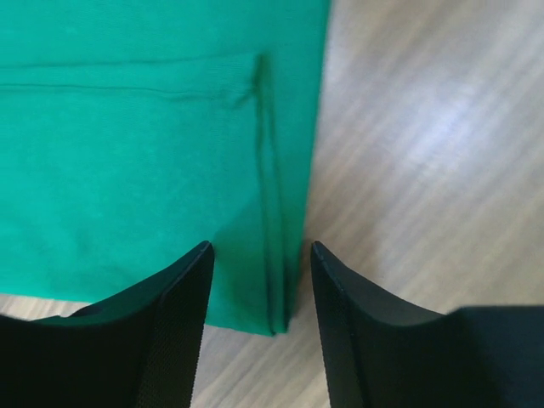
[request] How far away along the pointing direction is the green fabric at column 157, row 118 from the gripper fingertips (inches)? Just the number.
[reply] 1.8
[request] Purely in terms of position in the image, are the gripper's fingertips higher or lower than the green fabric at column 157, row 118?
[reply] lower
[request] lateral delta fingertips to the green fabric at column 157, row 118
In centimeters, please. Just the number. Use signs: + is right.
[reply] -4.6
